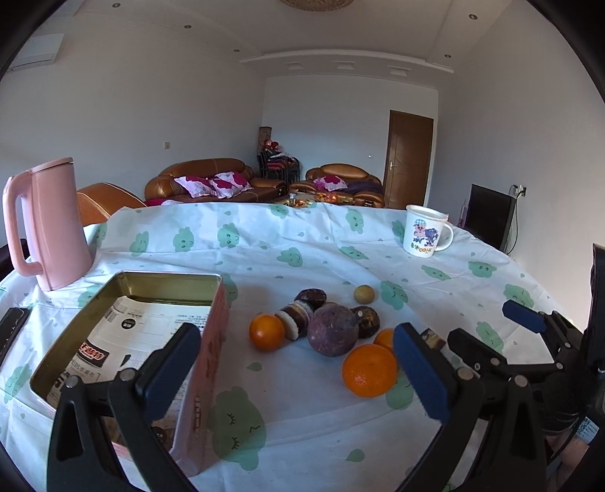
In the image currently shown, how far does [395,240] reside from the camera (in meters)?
0.52

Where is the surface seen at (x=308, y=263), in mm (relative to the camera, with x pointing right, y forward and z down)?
(21, 391, 8)

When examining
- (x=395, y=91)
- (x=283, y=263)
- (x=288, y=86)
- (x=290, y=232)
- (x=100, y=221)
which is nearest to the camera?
(x=283, y=263)

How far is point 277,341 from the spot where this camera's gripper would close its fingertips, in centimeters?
8.8

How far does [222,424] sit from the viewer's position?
13.5cm

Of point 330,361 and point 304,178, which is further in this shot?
point 304,178

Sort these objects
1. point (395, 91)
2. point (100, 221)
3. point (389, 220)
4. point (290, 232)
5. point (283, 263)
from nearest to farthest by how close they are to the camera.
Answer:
1. point (283, 263)
2. point (290, 232)
3. point (389, 220)
4. point (100, 221)
5. point (395, 91)

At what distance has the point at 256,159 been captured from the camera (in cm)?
438.1

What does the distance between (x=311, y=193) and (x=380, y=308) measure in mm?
3297

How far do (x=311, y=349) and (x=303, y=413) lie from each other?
7.4cm

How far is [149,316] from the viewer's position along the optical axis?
231 millimetres

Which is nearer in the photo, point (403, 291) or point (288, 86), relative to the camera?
point (403, 291)

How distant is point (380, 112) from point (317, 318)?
4643mm

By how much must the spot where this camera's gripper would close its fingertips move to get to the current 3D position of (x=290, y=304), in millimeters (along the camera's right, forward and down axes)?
(-6, 107, 12)

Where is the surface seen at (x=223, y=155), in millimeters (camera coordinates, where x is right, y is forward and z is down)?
(-1206, 3450, -1719)

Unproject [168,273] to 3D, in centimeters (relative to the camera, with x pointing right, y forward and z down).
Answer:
(-14.9, 23.9, 1.7)

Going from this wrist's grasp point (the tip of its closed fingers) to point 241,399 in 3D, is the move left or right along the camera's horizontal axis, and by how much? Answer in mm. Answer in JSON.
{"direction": "left", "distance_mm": 44}

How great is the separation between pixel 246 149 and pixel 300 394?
4534mm

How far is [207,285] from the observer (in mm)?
251

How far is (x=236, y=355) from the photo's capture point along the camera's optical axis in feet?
0.67

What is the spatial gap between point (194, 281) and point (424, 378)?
0.24 meters

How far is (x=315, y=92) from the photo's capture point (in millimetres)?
3731

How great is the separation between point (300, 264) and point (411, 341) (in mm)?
303

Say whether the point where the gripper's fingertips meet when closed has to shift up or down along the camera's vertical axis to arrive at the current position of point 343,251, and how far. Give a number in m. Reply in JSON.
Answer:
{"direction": "up", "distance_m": 0.049}

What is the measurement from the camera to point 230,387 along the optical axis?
0.17 metres

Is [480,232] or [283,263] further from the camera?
[480,232]

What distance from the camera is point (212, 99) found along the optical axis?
9.179ft
